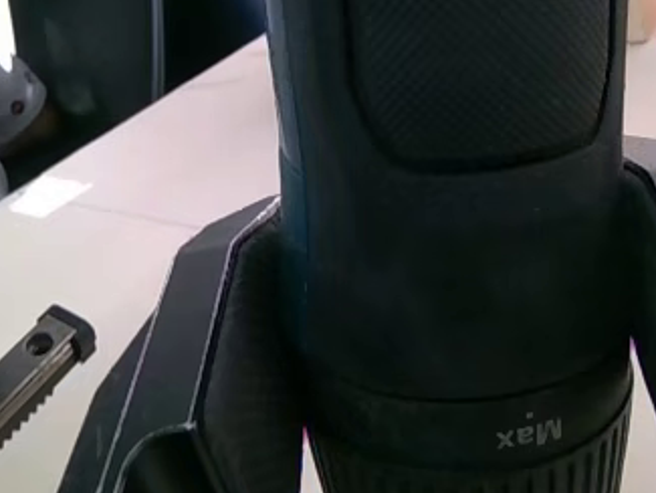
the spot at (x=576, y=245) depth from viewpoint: 73 mm.
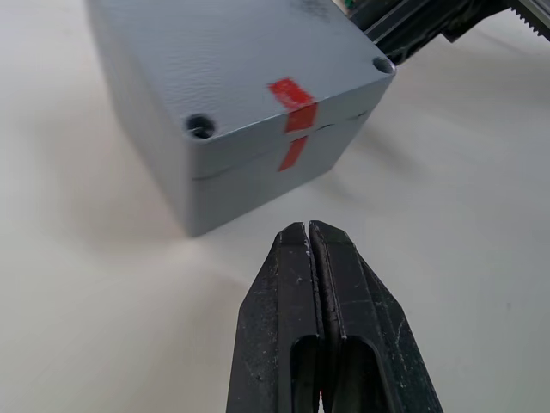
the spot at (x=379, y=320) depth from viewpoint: 61 mm.
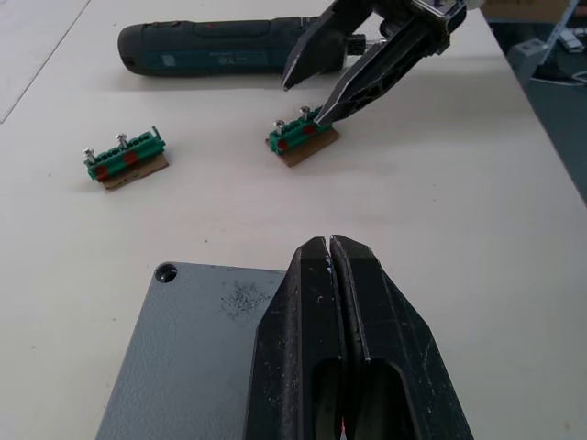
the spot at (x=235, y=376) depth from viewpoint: 106 mm.
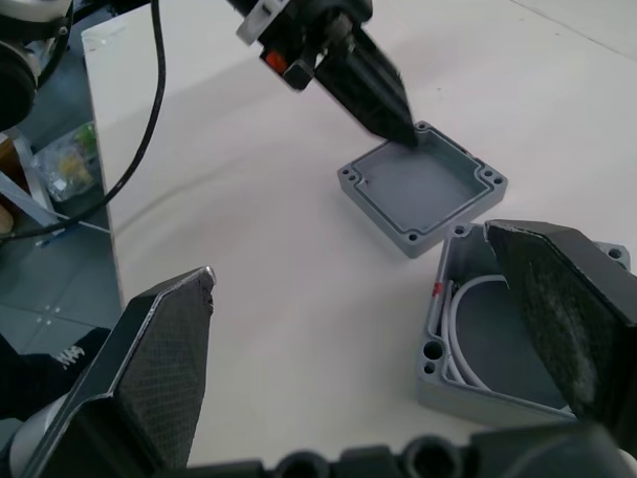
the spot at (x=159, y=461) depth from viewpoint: 67 mm.
